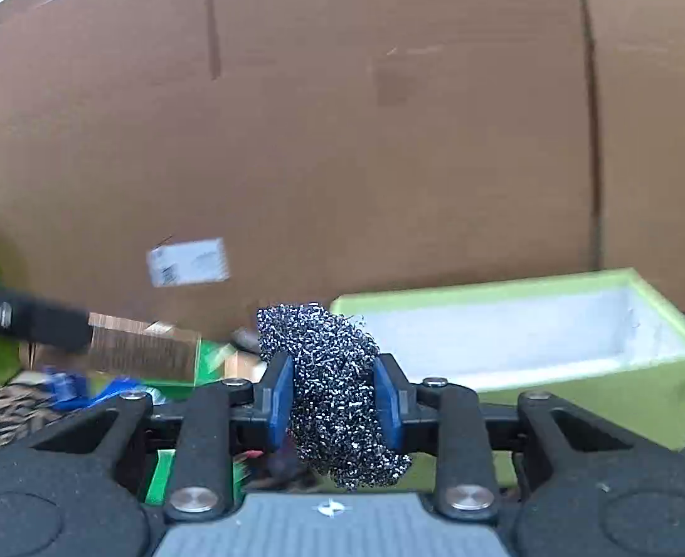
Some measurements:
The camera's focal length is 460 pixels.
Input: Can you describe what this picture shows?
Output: A robot gripper holds a shiny metallic scouring pad in front of an open green box and a pile of assorted items, with a large brown cardboard surface behind them.
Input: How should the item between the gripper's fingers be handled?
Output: Grip it gently but securely so its metallic strands don't get crushed or snag on anything.
Input: which is nearer, the steel wool scrubber at pixel (331, 391) or the open light green shoebox at pixel (525, 347)
Reply in plain English.
Output: Out of the steel wool scrubber at pixel (331, 391) and the open light green shoebox at pixel (525, 347), closest to the camera is the steel wool scrubber.
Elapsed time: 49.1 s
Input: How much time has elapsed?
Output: 49.1 seconds
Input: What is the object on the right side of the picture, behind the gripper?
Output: An open green box with a white inside
